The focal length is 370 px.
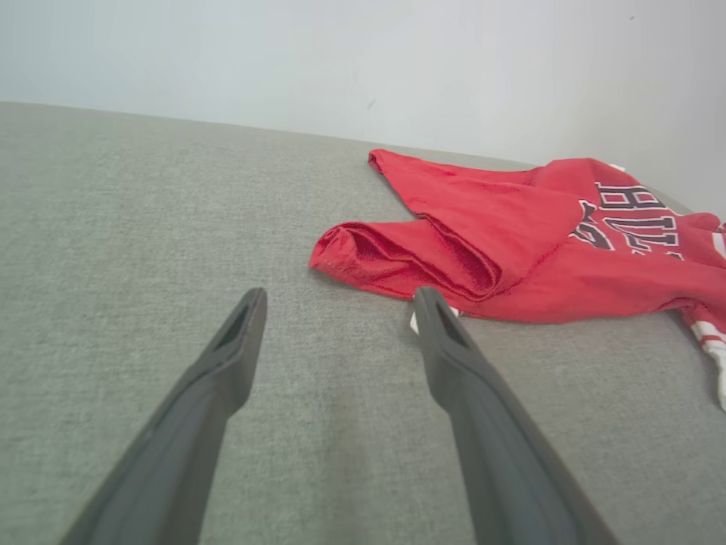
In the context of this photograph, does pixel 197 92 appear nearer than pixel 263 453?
No

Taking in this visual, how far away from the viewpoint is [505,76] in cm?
60.4

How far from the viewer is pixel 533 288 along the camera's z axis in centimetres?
22.2

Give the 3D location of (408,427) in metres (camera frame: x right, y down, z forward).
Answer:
(0.020, 0.066, 0.154)

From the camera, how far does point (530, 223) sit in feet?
0.919

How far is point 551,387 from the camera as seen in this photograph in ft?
0.620

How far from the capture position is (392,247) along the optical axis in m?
0.207

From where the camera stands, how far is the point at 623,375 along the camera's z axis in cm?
21.0

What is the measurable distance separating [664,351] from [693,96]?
0.766m

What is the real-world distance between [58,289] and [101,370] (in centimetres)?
5.0

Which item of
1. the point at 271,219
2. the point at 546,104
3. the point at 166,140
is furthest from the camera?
the point at 546,104

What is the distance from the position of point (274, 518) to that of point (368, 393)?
0.061 metres

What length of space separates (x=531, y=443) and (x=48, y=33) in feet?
2.031

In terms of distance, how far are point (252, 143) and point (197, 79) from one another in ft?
0.808

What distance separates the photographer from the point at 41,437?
0.112 meters

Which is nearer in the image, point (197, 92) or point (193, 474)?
point (193, 474)

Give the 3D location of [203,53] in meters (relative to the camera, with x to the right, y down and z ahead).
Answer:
(-0.207, -0.287, 0.468)

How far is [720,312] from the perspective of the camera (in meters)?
0.251

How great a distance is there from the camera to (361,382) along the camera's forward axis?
161 millimetres

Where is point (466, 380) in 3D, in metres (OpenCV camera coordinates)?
(0.022, 0.023, 0.077)

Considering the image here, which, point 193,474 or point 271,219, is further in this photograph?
point 271,219

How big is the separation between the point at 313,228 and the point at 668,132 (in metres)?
0.871

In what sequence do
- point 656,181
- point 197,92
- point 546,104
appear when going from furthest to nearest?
1. point 656,181
2. point 546,104
3. point 197,92
